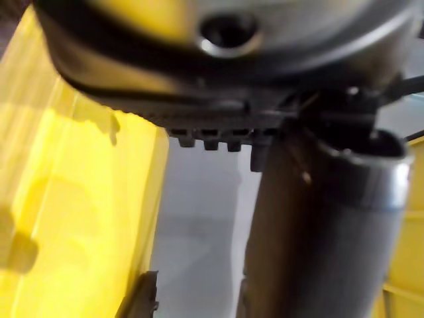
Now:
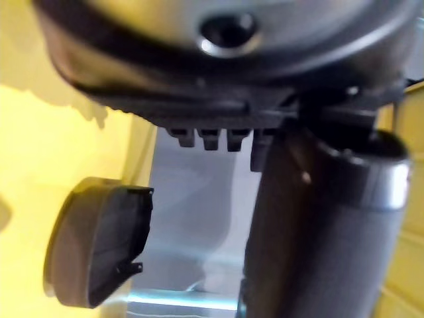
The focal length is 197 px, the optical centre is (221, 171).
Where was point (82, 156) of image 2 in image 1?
[115, 257]
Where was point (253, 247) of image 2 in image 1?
on the gripper
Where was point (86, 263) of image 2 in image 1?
out of view
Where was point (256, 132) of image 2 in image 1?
on the gripper
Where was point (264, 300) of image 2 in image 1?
on the gripper
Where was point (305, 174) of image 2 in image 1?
on the gripper
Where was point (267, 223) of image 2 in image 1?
on the gripper
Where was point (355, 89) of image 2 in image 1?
on the gripper
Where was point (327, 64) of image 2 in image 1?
on the gripper
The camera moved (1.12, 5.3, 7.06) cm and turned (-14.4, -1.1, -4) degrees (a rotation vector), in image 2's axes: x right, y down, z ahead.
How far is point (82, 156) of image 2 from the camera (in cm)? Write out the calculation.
In image 1: (115, 257)
Lens distortion: small
Without the rotation = (115, 257) rotated by (14.4, 1.1, 4) degrees = (123, 196)
Parallax in x = 123 − 82 = 41 px
Pixels from centre = 123 − 221 = -98 px
Depth = (focal length × move right − pixels from centre × move ahead) ÷ parallax = (197 × 1.12 − (-98) × 7.06) ÷ 41 = (220.64 − (-691.88)) ÷ 41 = 912.52 ÷ 41 = 22.3 cm
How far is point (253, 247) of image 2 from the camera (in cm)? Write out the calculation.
In image 1: it moves with the camera, so can't triangulate
Estimated depth ≈ 7.2 cm
